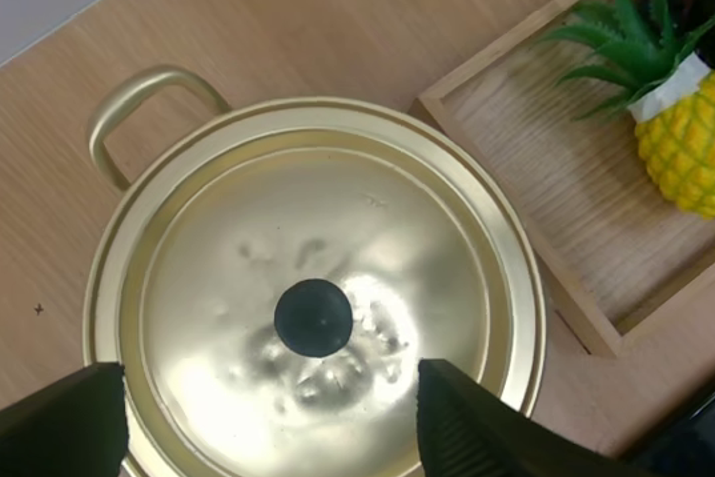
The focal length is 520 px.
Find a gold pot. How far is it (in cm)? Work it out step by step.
Position in the image: (273, 445)
Endpoints: (87, 311), (545, 323)
Size in the image = √((545 − 87)² + (323 − 311)²) = 458 px
Physical size ≈ 17.2 cm
Depth = focal length × physical size ÷ size in the image = 520 × 17.2 ÷ 458 = 19.5 cm
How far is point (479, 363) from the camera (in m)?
0.198
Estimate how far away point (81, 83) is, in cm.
27.3
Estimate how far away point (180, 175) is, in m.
0.198
